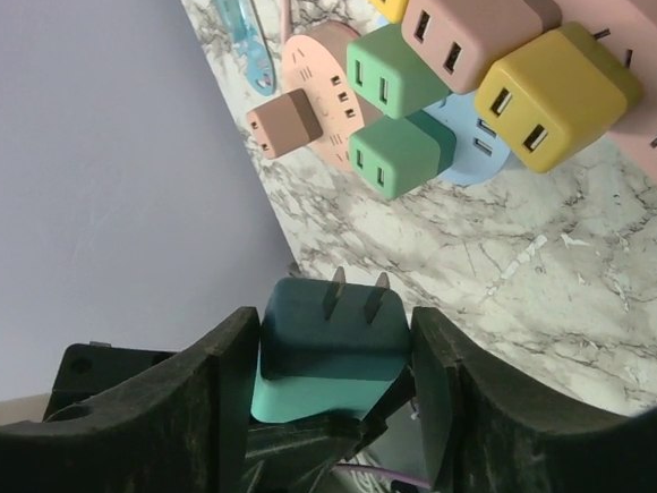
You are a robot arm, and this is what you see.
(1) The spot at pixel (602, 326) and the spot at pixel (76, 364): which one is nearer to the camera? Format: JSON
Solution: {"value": "spot at pixel (76, 364)"}
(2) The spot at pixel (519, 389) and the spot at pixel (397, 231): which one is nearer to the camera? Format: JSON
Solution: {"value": "spot at pixel (519, 389)"}
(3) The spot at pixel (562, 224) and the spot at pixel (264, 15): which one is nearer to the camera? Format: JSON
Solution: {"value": "spot at pixel (562, 224)"}
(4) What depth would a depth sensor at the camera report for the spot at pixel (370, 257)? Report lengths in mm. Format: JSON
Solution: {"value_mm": 516}
